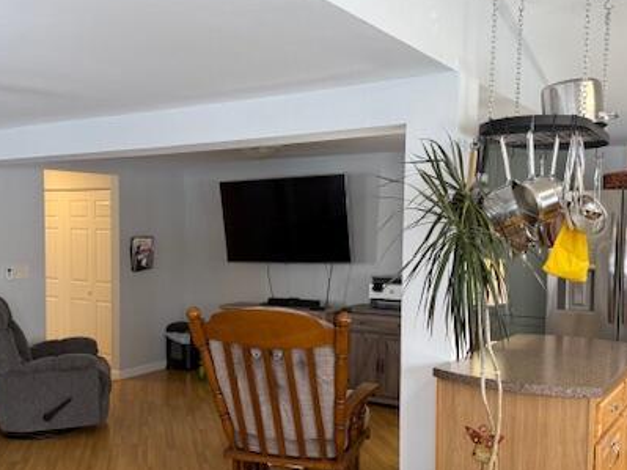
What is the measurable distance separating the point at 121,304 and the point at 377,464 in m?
3.39

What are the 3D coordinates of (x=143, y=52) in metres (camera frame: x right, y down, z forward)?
(-0.66, -0.71, 2.76)

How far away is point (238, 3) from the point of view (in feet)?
7.11

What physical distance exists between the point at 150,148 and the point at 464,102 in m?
1.86

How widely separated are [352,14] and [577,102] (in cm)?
109

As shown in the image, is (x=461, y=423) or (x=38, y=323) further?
(x=38, y=323)

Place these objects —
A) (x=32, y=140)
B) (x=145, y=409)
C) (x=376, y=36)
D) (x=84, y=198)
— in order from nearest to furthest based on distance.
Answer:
(x=376, y=36)
(x=32, y=140)
(x=145, y=409)
(x=84, y=198)

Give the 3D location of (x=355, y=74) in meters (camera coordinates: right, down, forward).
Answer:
(0.18, -0.68, 3.05)

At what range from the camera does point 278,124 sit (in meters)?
3.52

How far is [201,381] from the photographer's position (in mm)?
6656

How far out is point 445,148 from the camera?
119 inches

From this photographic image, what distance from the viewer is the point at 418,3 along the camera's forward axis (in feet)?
8.48

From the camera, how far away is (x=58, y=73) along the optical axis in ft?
10.1

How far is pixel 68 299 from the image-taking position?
7.15 meters

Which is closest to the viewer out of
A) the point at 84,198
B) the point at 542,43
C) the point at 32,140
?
the point at 542,43

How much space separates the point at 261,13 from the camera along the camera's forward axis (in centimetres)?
226

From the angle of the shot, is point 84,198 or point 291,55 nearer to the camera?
point 291,55

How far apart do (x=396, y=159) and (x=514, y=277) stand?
6.01 feet

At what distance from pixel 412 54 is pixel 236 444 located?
6.97ft

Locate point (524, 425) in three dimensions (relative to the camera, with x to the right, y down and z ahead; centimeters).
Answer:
(82, 74, 275)

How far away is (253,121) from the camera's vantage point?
3.61 meters

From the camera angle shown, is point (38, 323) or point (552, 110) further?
point (38, 323)

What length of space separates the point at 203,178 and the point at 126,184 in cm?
95
